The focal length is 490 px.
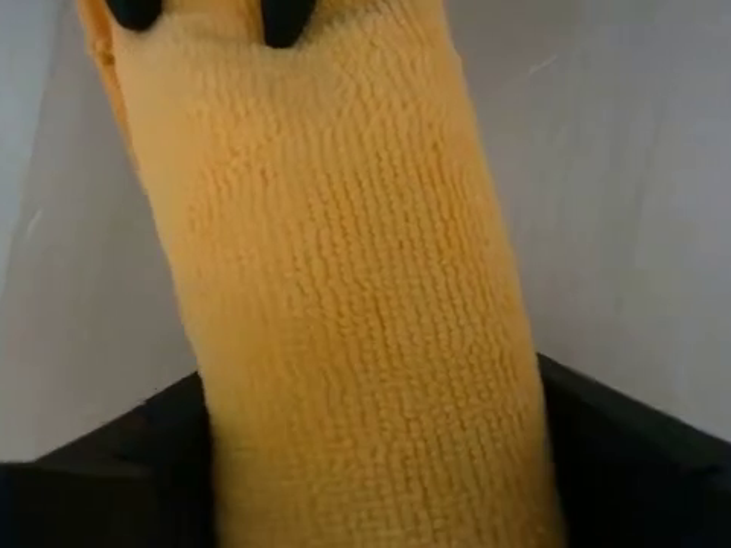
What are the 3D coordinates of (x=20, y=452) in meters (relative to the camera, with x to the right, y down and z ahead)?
(-0.071, 0.037, 0.095)

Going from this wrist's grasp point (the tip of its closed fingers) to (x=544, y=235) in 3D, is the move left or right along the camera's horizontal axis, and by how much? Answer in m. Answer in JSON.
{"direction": "right", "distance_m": 0.030}

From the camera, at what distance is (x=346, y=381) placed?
6.5cm

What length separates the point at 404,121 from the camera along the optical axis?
6.9 cm

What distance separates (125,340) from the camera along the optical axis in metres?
0.09

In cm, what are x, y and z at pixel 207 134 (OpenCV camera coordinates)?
(-2.2, -1.9, 6.7)

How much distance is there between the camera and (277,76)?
0.223 feet

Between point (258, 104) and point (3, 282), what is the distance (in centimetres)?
6.9

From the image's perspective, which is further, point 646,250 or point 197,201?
point 646,250

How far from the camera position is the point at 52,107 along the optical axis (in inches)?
3.68

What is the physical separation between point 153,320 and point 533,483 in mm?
73

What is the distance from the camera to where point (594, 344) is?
92 millimetres

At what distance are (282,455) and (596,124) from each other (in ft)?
0.25

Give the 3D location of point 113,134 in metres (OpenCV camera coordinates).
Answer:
(-0.050, -0.028, 0.094)

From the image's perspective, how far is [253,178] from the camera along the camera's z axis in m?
0.07

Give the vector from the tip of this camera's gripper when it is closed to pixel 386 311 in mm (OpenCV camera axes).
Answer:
(0, -15, -43)

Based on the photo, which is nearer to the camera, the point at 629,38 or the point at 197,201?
the point at 197,201

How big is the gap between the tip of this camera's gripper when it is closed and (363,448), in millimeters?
45

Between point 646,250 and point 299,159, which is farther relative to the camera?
point 646,250

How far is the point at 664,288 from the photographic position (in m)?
0.09

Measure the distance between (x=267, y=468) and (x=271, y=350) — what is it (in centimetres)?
1.6

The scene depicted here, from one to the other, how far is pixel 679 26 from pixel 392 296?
73 millimetres

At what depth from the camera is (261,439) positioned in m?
0.07

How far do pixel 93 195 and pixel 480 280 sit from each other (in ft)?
0.25
